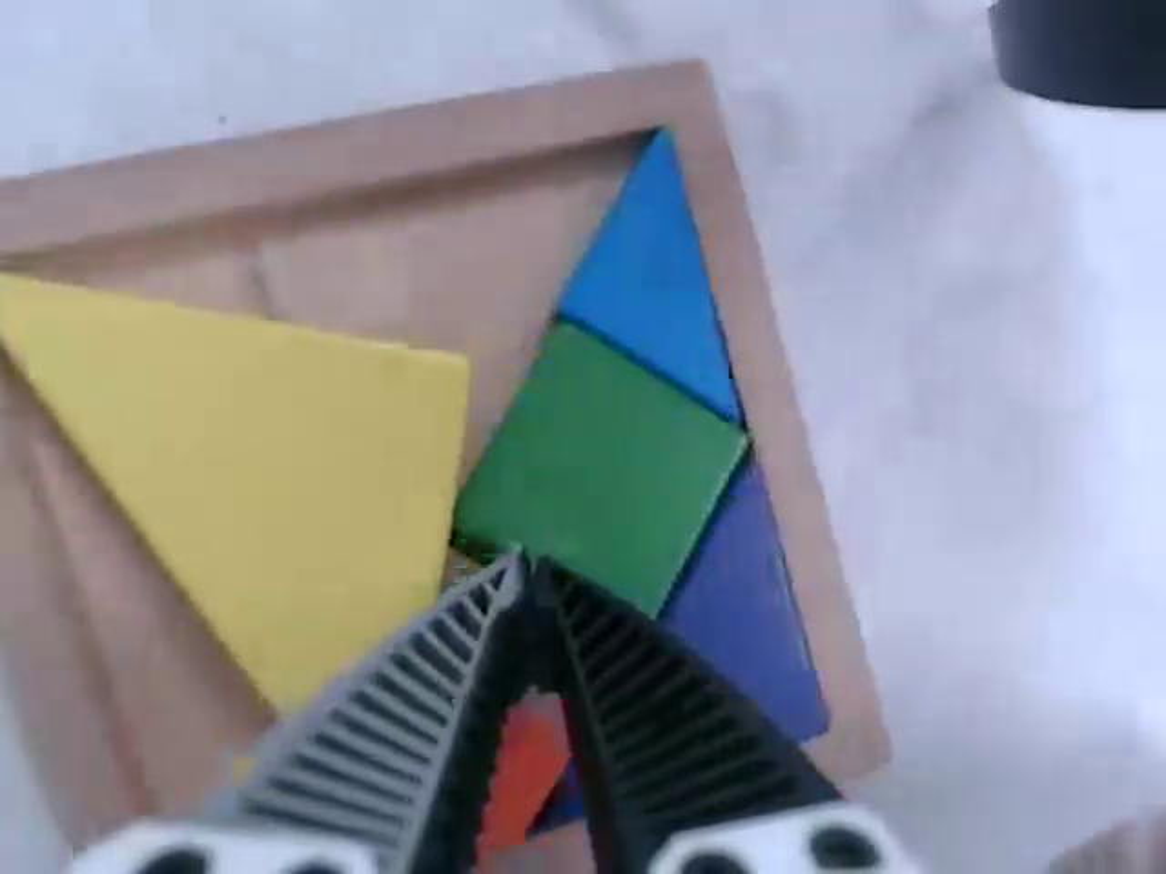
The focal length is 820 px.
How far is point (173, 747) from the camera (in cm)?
12.0
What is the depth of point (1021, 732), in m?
0.150
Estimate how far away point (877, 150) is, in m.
0.145
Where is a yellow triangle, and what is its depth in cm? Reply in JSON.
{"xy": [277, 456], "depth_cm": 12.0}
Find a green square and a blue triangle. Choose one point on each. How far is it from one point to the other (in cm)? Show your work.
Green square: pixel (605, 468), depth ≈ 12.6 cm
Blue triangle: pixel (638, 292), depth ≈ 12.8 cm
Gap across the image ≈ 2.8 cm
Depth gap = 12.8 − 12.6 = 0.2 cm
Total distance = √(gap across the image² + depth gap²) = √(2.8² + 0.2²) = 2.8 cm
